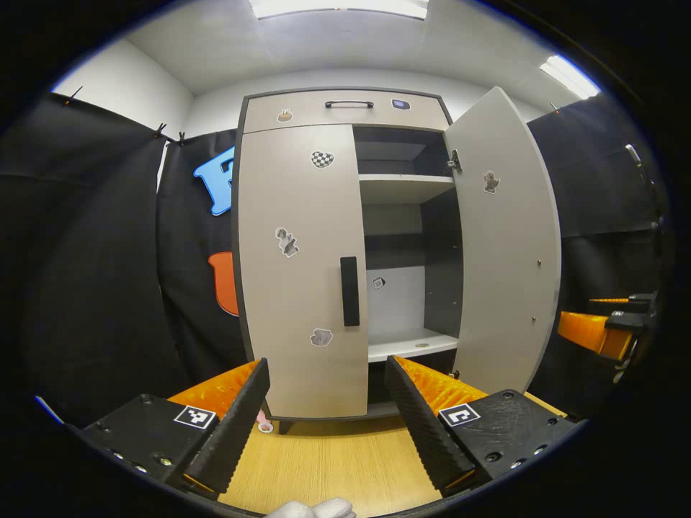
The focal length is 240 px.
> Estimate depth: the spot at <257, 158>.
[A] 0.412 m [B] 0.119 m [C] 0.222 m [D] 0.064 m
[A]
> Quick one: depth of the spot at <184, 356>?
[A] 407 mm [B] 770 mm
[B]
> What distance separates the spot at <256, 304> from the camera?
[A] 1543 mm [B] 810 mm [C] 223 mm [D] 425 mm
[D]
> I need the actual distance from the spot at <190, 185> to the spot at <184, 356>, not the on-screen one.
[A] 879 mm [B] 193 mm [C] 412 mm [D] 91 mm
[A]
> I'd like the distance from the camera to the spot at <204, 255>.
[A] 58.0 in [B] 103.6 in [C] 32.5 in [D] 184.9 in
[C]
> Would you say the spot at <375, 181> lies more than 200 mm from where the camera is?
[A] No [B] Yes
[B]
